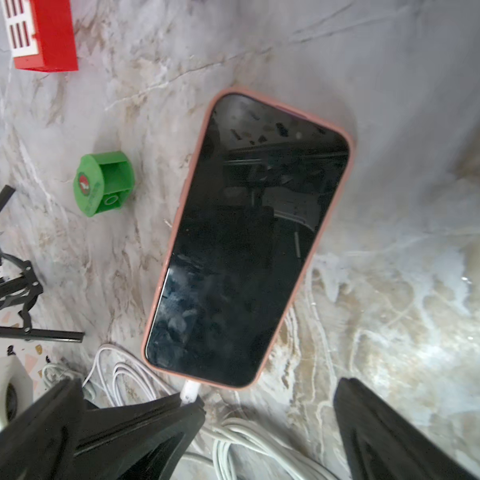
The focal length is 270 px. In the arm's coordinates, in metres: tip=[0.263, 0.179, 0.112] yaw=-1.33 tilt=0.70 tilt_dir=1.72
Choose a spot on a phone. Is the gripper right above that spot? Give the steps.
Phone: pixel (248, 241)
Spot straight below the gripper: (293, 301)
Gap right in the picture: about -0.021 m
Gap up in the picture: about 0.031 m
Picture right, in the arm's axes = (cos(yaw), sin(yaw)) = (cos(-1.33), sin(-1.33)) = (0.238, -0.971)
Picture up, in the arm's axes = (-sin(yaw), cos(yaw)) = (0.971, 0.238)
Move = gap right * picture right + gap up * picture up = -0.021 * (0.238, -0.971) + 0.031 * (0.971, 0.238) = (0.025, 0.028) m
Goal = tip + move = (0.263, 0.179) + (0.025, 0.028) = (0.288, 0.207) m
Length of the move = sqrt(0.025^2 + 0.028^2) = 0.038 m
Lined up (within 0.02 m)? 0.038 >= 0.02, so no
